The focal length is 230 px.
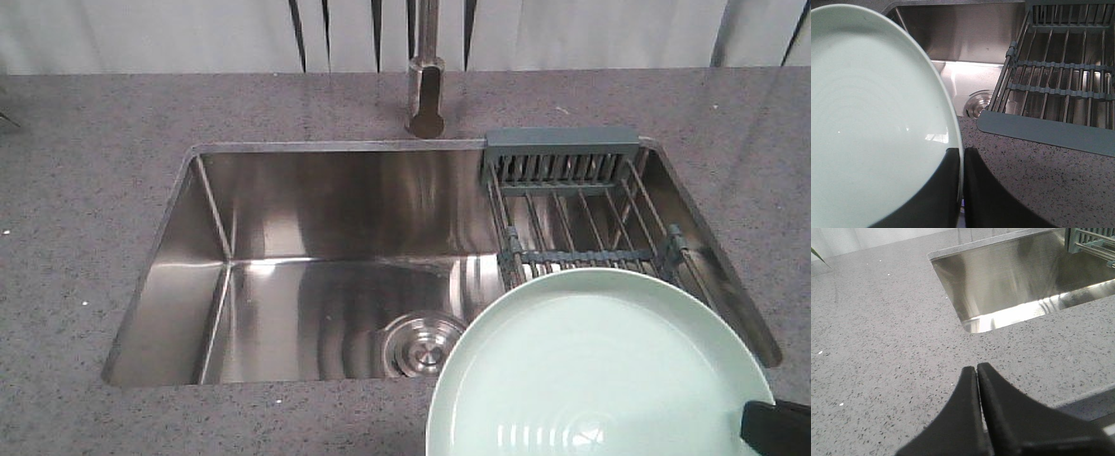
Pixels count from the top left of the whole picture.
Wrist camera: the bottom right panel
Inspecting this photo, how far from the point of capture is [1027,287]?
644 millimetres

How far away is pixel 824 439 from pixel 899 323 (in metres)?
0.155

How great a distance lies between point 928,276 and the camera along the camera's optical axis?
16.61 inches

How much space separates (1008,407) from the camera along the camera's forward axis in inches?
2.92

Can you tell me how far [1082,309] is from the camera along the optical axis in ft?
0.864

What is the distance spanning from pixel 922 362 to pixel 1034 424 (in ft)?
0.590

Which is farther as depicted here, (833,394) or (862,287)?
(862,287)

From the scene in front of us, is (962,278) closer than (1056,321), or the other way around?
(1056,321)

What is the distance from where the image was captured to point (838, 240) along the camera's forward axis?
63.1cm

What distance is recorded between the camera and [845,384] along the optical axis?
0.737ft

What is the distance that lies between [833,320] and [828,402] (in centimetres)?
16.3

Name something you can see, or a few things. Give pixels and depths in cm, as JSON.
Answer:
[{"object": "speckled grey table", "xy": [882, 347], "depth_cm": 26.4}]

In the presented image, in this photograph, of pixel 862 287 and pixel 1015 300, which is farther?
pixel 1015 300

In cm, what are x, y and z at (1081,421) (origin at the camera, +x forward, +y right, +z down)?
(6.4, 3.3, 2.4)

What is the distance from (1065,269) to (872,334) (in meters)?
0.554

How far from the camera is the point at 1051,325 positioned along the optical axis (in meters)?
0.248

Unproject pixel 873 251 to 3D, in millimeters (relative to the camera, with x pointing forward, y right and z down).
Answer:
(615, -220, -210)

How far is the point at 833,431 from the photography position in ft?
0.608
